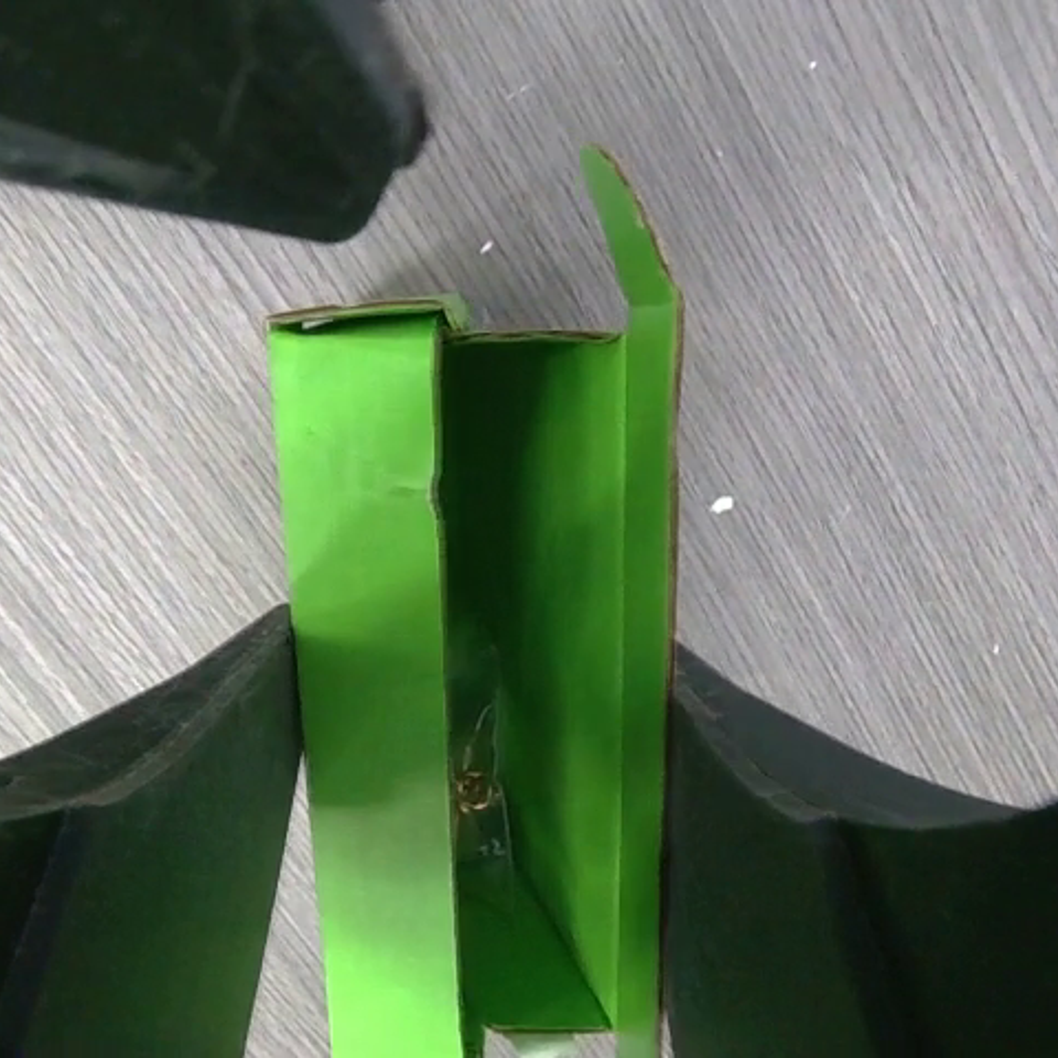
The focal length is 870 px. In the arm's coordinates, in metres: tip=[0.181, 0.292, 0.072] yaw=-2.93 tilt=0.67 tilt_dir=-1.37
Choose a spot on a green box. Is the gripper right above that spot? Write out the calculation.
Green box: pixel (477, 483)
Where the gripper would land: (461, 632)
Error right in the image ≈ 0.003 m
Error up in the image ≈ 0.019 m
Image right, in the arm's axes = (cos(yaw), sin(yaw)) = (cos(-2.93), sin(-2.93)) = (-0.978, -0.210)
Image up, in the arm's axes = (-sin(yaw), cos(yaw)) = (0.210, -0.978)
Move = error right × image right + error up × image up = 0.003 × (-0.978, -0.210) + 0.019 × (0.210, -0.978) = (0.001, -0.019) m
New position = tip + move = (0.181, 0.292) + (0.001, -0.019) = (0.182, 0.273) m
Distance to move = √(0.001² + (-0.019)²) = 0.019 m
Lined up (within 0.02 m)? 0.019 < 0.02, so yes
